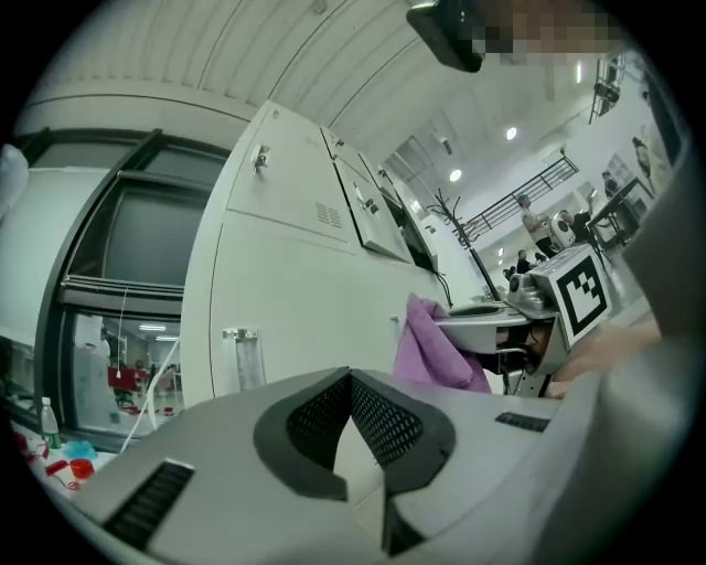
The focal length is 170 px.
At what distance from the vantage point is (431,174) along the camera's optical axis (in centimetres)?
424.1

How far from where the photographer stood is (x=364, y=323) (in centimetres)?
29.2

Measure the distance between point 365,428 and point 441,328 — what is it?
117 mm

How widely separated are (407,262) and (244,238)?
1.578 feet

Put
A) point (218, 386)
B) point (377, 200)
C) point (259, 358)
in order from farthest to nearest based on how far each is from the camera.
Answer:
point (377, 200) → point (259, 358) → point (218, 386)

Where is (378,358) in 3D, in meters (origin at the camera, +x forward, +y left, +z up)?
(0.278, -0.046, -0.135)

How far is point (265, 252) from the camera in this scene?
22.4 cm

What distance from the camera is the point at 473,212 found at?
4.824 m

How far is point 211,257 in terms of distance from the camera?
167mm

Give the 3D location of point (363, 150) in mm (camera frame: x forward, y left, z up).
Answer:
(1721, -126, 1608)

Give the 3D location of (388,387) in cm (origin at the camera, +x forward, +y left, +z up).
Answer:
(8.0, -1.9, -5.7)

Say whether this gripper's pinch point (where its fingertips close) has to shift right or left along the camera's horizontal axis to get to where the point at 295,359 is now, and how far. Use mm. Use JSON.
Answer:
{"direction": "left", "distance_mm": 79}

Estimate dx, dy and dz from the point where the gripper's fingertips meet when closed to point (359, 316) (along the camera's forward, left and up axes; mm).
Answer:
(182, -3, -7)

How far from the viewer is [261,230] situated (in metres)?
0.234

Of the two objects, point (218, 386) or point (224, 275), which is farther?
point (224, 275)

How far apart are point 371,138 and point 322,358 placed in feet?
7.547

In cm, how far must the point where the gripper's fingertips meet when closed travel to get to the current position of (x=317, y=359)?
12.1

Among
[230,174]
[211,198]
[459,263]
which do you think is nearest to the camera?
[211,198]

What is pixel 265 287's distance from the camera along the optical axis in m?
0.203

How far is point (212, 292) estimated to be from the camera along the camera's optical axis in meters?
0.155

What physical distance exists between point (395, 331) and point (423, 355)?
196mm

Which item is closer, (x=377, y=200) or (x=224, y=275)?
(x=224, y=275)

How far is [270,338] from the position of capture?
18.0 centimetres

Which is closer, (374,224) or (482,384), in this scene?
(482,384)

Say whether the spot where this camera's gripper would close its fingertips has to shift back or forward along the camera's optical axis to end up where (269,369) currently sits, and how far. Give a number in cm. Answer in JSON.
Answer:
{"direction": "forward", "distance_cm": 5.3}

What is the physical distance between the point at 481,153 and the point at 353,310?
6566mm

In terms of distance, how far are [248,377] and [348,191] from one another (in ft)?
1.673
